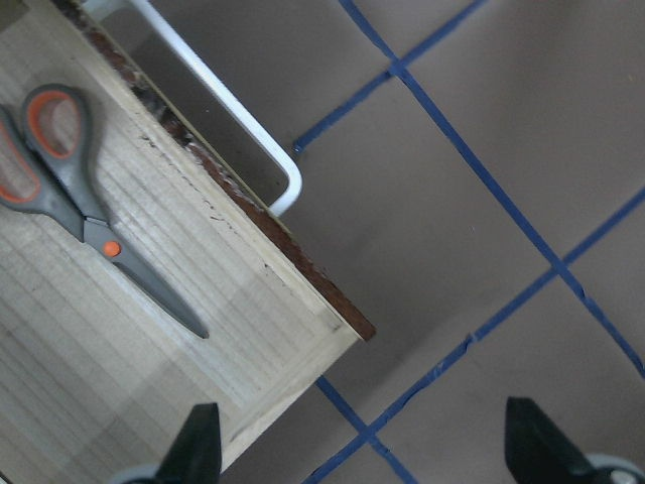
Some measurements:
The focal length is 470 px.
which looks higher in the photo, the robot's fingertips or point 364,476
the robot's fingertips

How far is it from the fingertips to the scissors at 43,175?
24.9 centimeters

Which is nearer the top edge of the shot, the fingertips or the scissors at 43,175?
the scissors at 43,175

